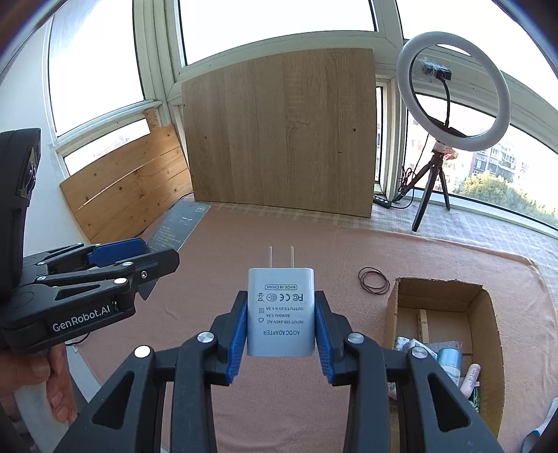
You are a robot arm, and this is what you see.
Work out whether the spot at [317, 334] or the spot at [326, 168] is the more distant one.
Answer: The spot at [326, 168].
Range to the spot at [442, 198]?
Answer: 20 in.
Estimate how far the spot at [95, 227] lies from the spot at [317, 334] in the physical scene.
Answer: 25 in.
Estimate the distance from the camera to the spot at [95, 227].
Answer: 17 in.
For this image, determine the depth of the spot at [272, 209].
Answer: 22 in.
